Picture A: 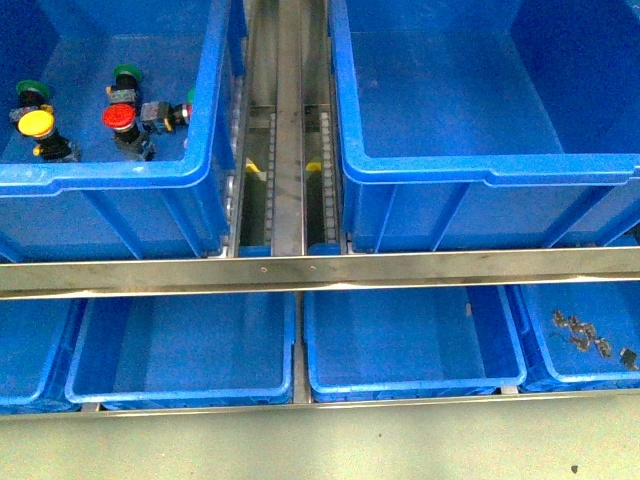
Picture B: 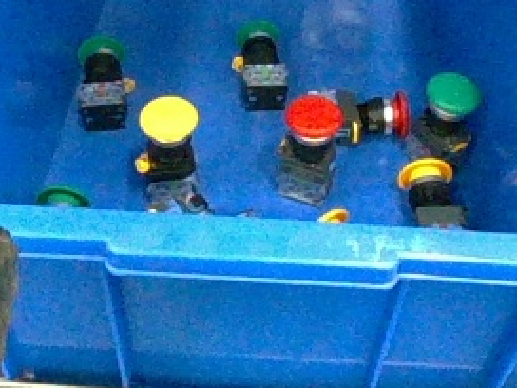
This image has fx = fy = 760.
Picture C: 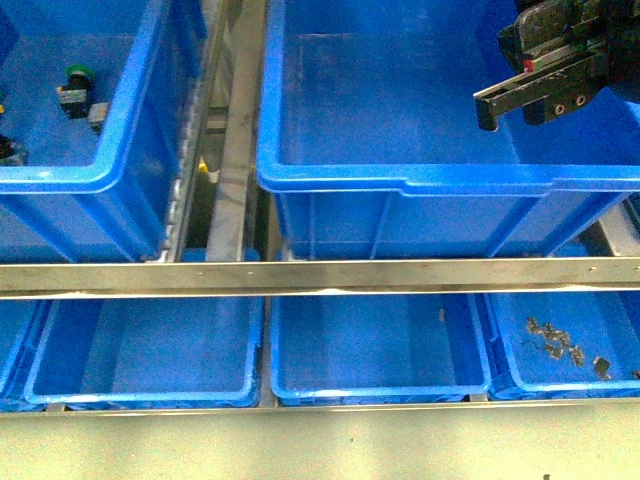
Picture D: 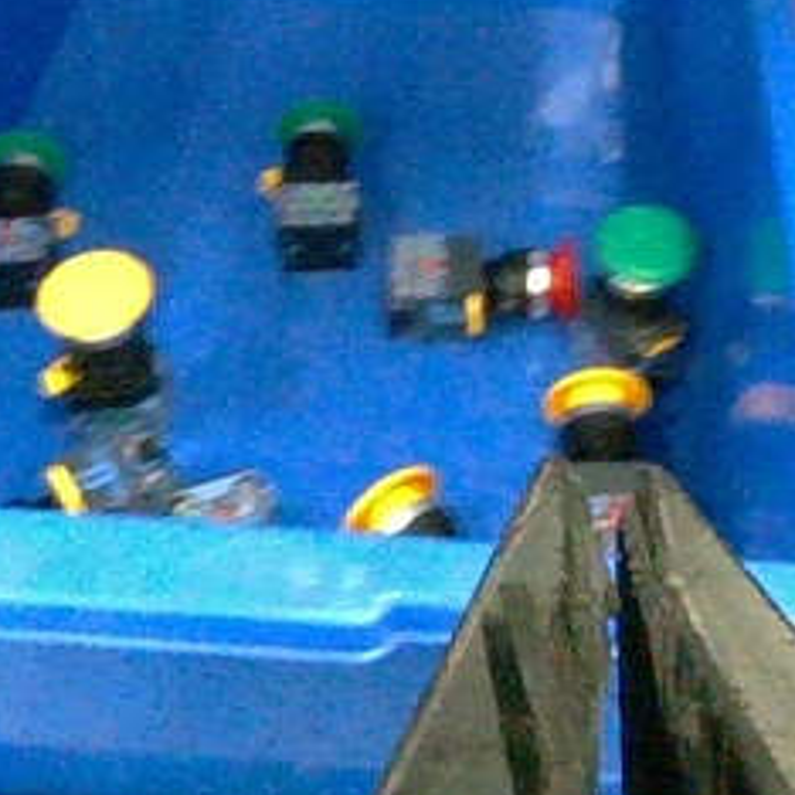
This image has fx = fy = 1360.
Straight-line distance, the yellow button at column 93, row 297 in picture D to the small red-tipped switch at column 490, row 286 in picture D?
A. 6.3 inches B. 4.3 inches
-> A
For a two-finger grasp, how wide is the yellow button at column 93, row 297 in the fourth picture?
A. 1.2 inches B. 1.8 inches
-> B
